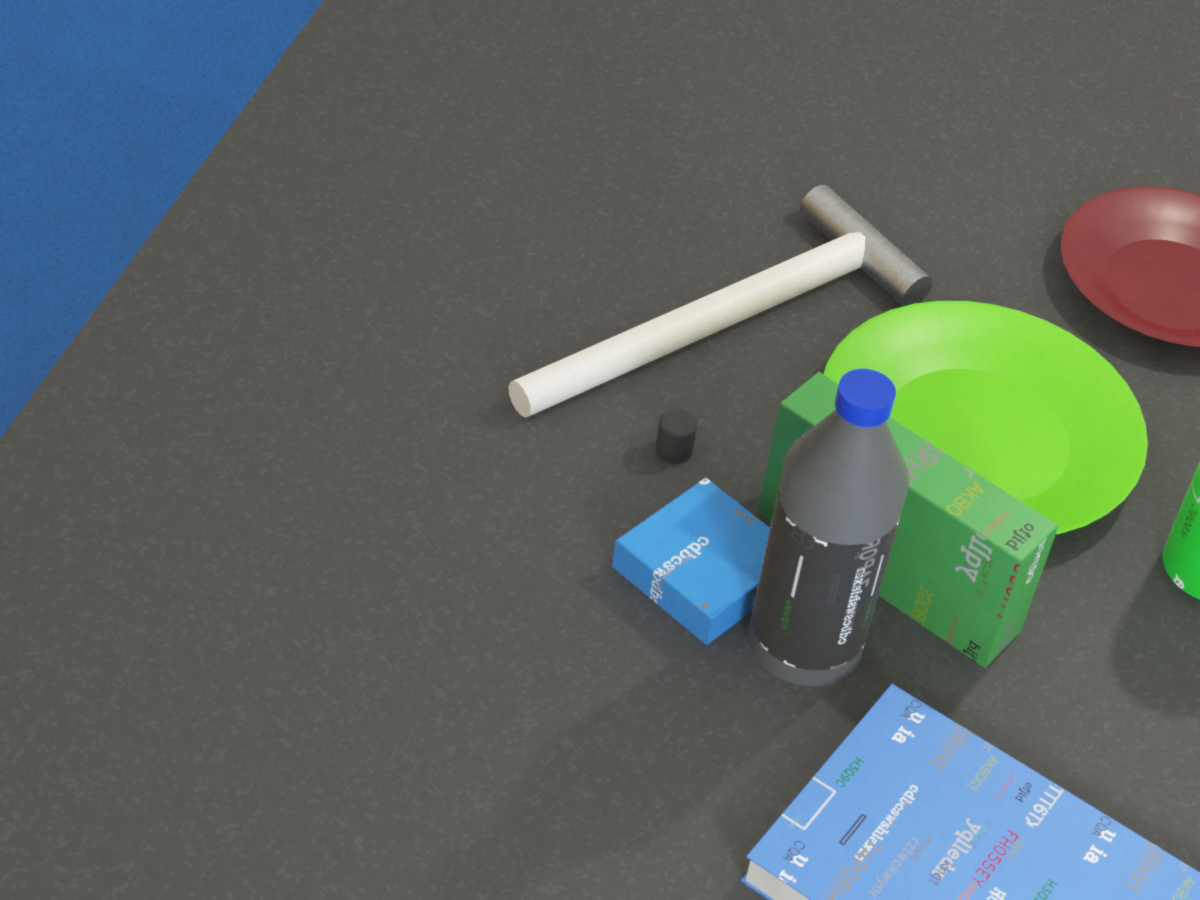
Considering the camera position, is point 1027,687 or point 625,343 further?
point 625,343

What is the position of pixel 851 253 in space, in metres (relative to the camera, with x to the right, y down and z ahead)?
(0.171, -0.134, 1.486)

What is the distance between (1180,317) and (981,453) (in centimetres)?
20.9

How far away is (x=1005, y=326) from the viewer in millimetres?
1454

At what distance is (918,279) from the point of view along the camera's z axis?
1467mm

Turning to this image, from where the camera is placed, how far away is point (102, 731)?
3.919 feet

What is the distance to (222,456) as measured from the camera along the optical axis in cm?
134.0

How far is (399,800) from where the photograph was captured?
3.872 feet

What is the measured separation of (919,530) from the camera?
1.251 m

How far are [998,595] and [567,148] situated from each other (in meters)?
0.516

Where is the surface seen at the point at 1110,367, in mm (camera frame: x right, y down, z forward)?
(334, -54, 1428)

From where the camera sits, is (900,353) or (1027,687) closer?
(1027,687)

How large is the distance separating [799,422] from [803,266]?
0.738ft

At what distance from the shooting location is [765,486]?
1.326 metres

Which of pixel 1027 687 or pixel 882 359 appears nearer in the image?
pixel 1027 687

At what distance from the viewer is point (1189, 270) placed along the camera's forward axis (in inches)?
60.31

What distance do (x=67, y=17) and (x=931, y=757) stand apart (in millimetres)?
1810
